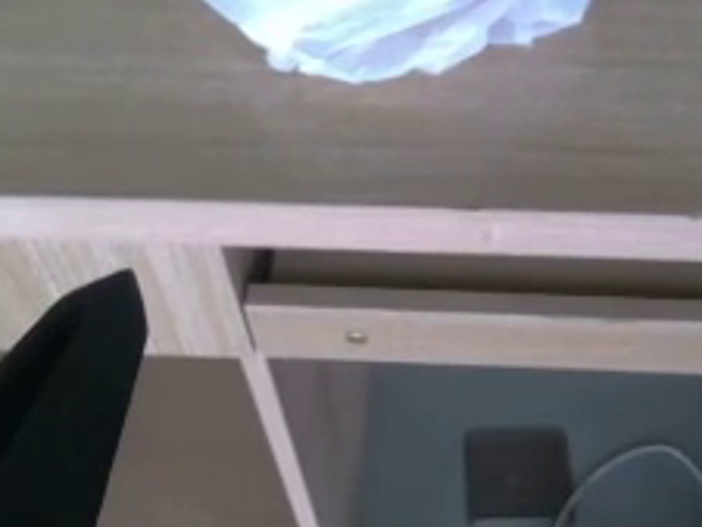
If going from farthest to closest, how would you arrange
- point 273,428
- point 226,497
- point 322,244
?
point 226,497 → point 273,428 → point 322,244

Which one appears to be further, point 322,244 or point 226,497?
point 226,497

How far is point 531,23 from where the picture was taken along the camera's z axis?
465 millimetres

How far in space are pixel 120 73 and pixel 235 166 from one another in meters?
0.082

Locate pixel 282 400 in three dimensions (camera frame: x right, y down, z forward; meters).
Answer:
(-0.039, 0.086, 0.635)

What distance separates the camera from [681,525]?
1031 millimetres

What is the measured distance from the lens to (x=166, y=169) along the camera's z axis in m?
0.445

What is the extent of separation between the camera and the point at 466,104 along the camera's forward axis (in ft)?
1.504

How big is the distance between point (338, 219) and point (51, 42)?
17.0 centimetres

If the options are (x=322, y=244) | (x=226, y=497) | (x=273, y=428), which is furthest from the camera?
(x=226, y=497)

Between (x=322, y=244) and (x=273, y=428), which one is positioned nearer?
(x=322, y=244)

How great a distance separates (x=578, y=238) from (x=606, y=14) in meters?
0.128

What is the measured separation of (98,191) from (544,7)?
0.207 meters

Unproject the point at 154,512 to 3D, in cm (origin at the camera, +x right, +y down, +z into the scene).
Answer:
(-18.2, 23.9, 98.5)

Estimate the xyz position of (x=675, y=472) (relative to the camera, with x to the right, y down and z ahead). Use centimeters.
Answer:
(35.0, 22.5, 106.9)

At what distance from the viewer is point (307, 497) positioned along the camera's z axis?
0.742m

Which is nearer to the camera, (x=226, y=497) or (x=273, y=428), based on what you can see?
(x=273, y=428)

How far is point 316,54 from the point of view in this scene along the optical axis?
446 mm

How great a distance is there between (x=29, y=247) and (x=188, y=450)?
0.564 m

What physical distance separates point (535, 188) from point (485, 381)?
2.490 feet

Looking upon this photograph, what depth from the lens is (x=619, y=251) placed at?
0.428 metres

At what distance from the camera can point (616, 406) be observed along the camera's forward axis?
1.124 metres

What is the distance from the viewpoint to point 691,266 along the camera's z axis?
504 millimetres
